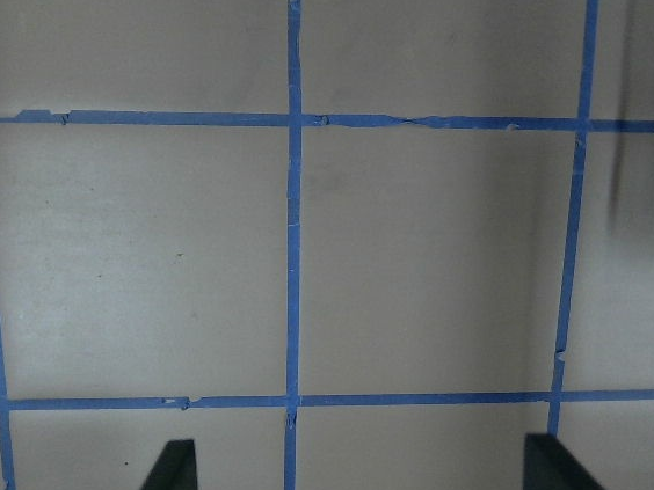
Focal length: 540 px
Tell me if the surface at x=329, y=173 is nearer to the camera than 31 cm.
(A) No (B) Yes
A

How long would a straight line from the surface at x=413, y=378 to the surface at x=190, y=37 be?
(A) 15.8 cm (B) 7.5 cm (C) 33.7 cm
C

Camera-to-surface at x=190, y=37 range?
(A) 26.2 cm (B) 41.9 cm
B

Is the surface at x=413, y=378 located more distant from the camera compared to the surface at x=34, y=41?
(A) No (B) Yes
B

